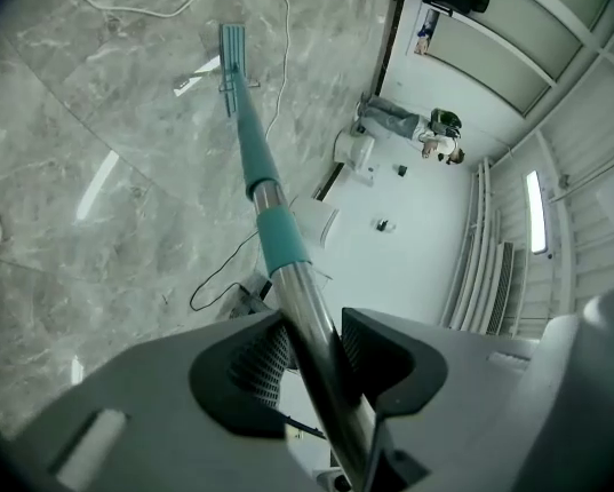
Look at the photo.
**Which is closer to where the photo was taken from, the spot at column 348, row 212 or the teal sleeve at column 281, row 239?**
The teal sleeve at column 281, row 239.

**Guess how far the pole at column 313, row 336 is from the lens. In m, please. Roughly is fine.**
About 0.10 metres.

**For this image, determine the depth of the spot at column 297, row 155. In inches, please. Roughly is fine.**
About 50 inches.

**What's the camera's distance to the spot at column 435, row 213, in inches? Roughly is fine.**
About 95 inches.

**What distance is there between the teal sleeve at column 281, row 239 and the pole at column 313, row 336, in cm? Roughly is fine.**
About 6 centimetres.

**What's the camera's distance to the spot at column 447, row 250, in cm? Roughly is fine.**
About 228 centimetres.

